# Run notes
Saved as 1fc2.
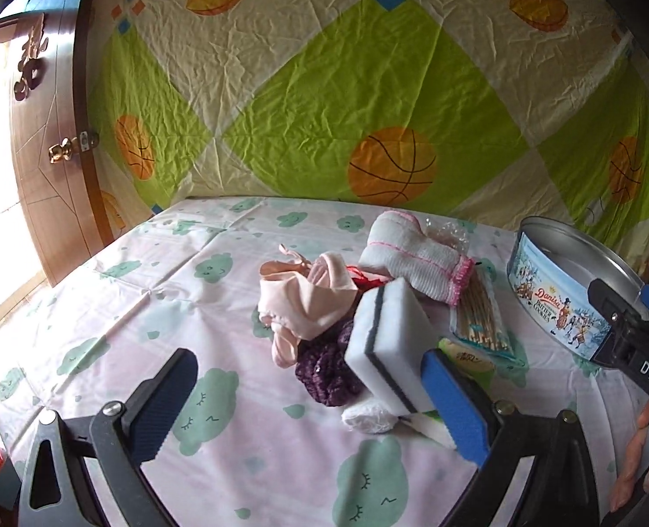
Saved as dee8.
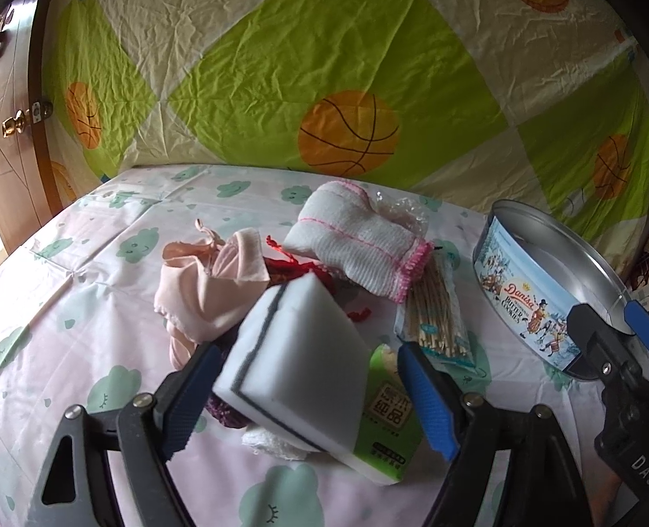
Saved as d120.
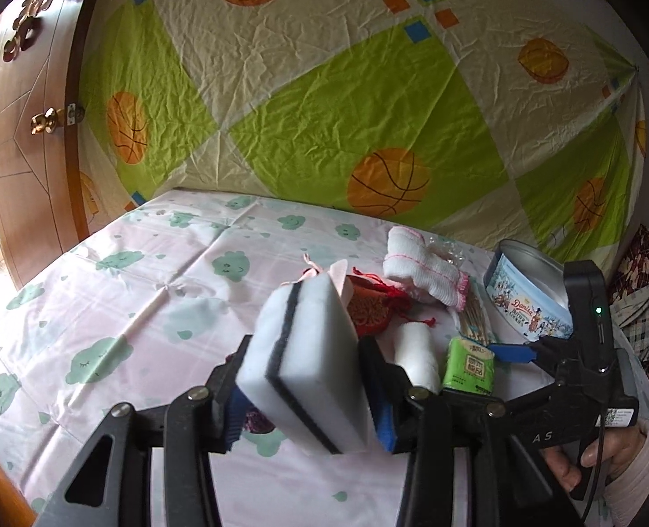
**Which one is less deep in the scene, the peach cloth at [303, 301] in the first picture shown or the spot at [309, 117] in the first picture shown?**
the peach cloth at [303, 301] in the first picture shown

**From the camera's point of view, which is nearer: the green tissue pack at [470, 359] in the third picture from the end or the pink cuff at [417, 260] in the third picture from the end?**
the green tissue pack

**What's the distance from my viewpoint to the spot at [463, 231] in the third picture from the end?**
41.9 centimeters

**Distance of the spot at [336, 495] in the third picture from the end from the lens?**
10.8 centimeters

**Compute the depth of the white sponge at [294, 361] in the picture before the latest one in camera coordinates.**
7.8 centimeters

